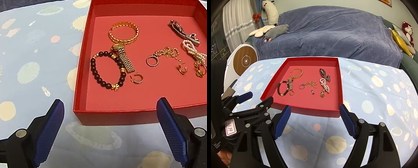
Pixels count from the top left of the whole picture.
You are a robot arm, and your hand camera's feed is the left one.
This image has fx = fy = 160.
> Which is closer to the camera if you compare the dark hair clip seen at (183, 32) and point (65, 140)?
Point (65, 140).
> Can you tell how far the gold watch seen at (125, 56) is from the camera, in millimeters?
Roughly 253 millimeters.
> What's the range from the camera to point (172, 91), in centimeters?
Roughly 21.7 centimeters.
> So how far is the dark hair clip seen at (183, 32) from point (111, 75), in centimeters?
Roughly 17.0 centimeters.
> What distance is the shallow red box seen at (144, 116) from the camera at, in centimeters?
Roughly 17.5 centimeters.
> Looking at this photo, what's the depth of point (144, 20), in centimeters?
Roughly 30.7 centimeters.
